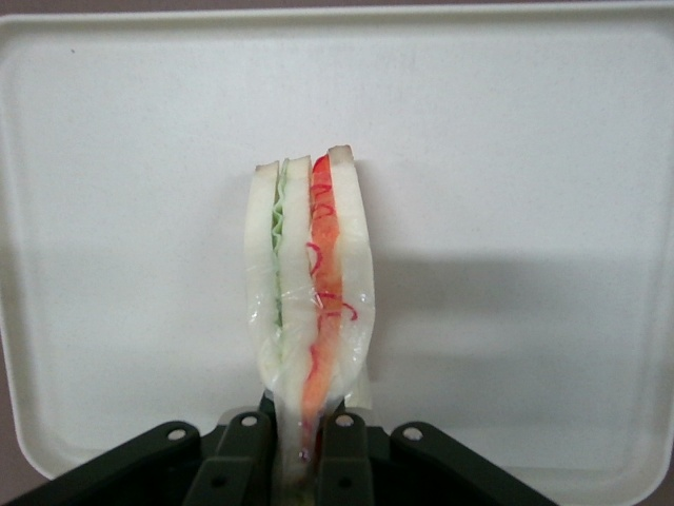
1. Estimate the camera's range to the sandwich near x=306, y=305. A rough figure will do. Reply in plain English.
From the viewpoint of this photo, the sandwich near x=306, y=305 is 14 centimetres away.
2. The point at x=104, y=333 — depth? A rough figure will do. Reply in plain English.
The point at x=104, y=333 appears at a camera distance of 24 centimetres.
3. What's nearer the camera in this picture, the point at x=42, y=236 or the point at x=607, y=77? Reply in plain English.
Of the point at x=42, y=236 and the point at x=607, y=77, the shallower in depth is the point at x=607, y=77.
